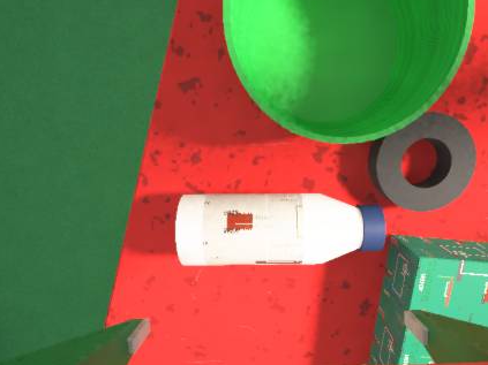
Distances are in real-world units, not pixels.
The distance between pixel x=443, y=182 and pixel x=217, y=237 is 14.6 cm.
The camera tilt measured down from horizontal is 80°.
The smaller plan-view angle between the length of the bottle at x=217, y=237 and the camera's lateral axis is 1°.
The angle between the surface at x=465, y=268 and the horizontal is 1°.
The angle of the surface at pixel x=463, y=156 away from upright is 90°.
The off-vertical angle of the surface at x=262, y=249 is 74°.
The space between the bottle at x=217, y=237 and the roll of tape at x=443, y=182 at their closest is 0.8 cm.
